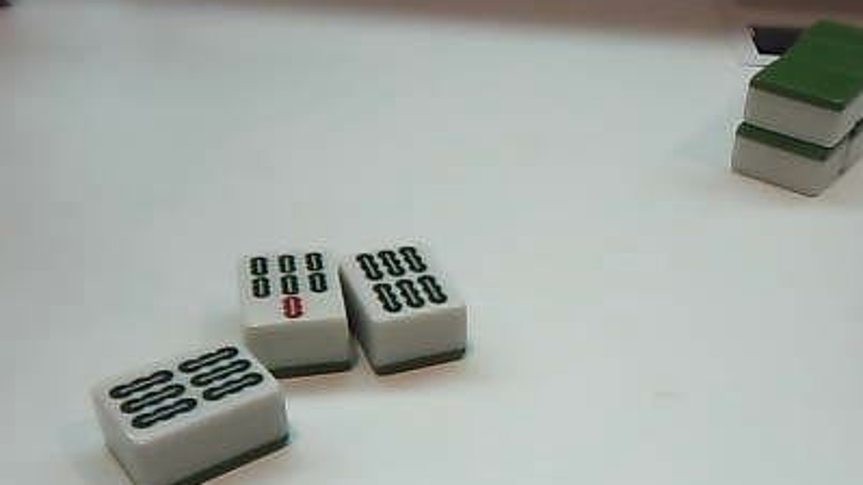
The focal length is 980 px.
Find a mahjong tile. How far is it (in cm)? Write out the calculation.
Position in the image: (195, 416)
Endpoints: (109, 450), (275, 383)
Size in the image = √((275 − 109)² + (450 − 383)²) = 179 px
True size ≈ 5.0 cm
Depth = focal length × true size / size in the image = 980 × 5.0 / 179 = 27.4 cm
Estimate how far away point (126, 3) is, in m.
0.62
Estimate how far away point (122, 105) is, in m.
0.50
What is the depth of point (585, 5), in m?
0.66
